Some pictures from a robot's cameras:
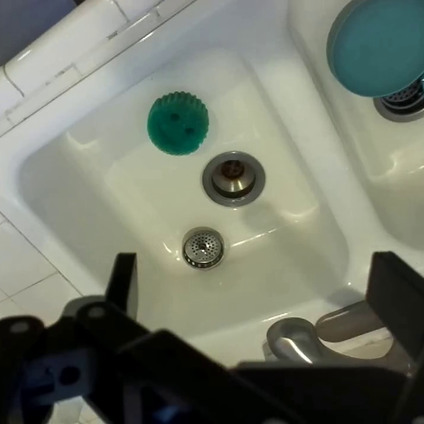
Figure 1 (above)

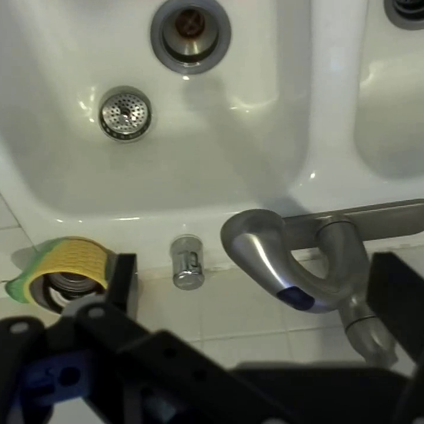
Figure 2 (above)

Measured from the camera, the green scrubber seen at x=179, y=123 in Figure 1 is 27.1in away.
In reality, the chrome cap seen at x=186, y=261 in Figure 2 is 1.6in wide.
